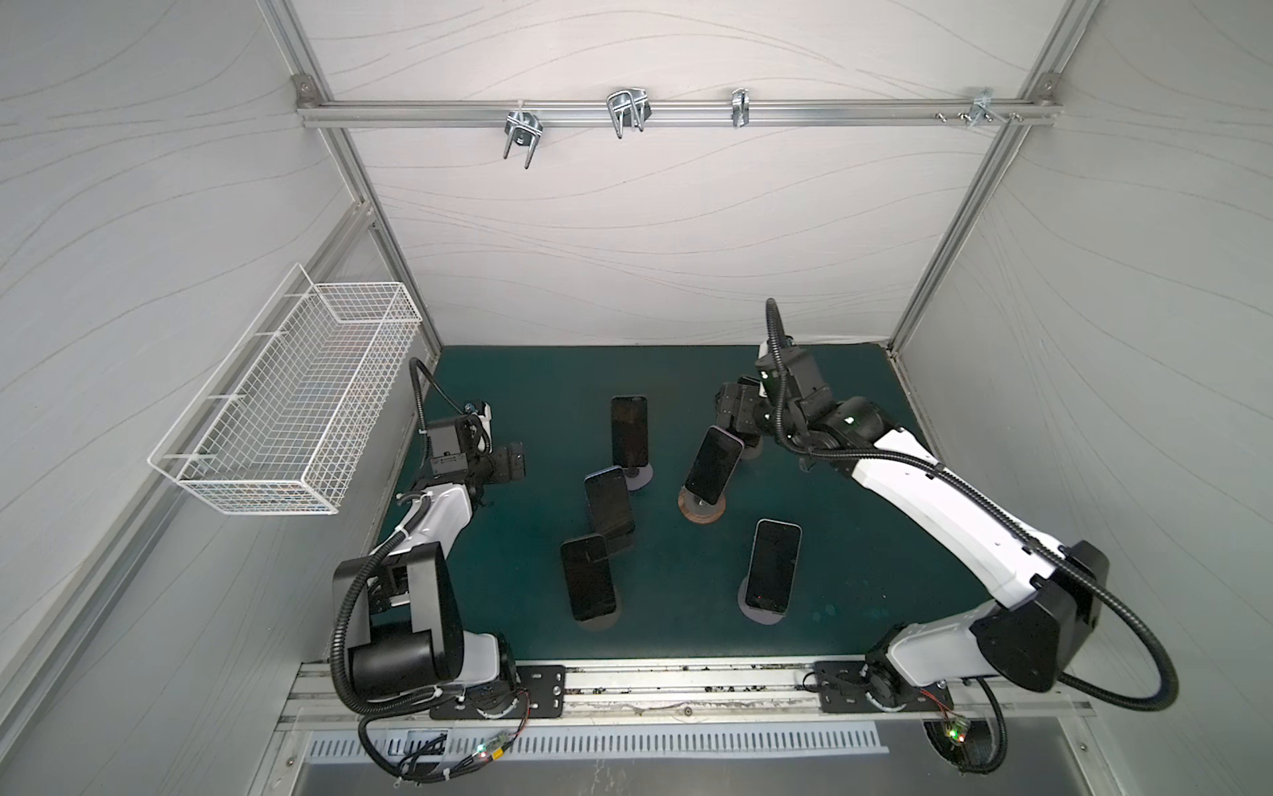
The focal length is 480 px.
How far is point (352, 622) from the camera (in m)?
0.43
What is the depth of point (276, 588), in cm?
71.1
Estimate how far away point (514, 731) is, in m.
0.71
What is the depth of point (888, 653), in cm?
65.0
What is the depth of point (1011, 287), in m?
0.90
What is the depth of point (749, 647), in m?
0.80
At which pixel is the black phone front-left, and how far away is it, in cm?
(585, 562), 75.0 cm
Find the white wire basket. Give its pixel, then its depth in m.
(292, 414), 0.704 m
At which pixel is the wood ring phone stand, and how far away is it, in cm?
(696, 510), 95.0 cm
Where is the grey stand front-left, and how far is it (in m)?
(598, 624), 0.807 m
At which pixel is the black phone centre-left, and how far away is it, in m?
(608, 497), 0.822 m
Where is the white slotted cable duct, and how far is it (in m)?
(425, 751), 0.723 m
